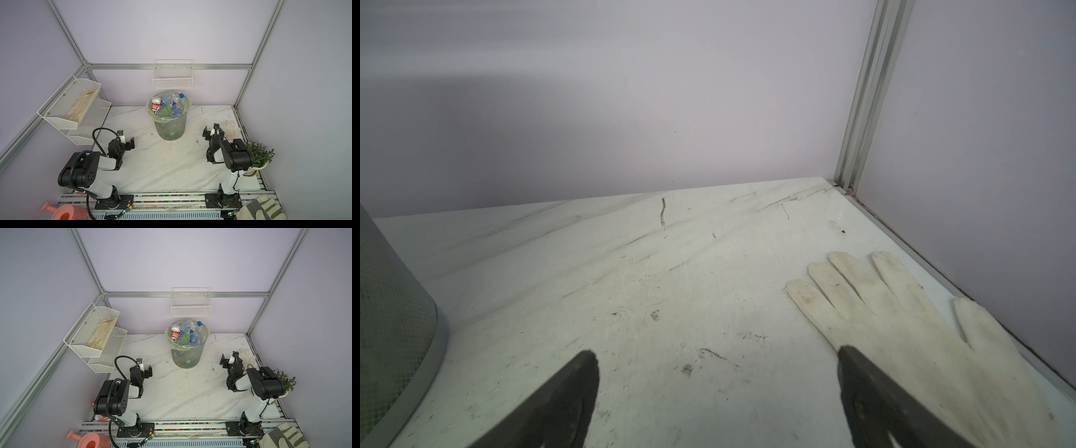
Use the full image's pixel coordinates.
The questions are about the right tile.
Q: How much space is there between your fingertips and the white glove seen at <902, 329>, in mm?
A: 197mm.
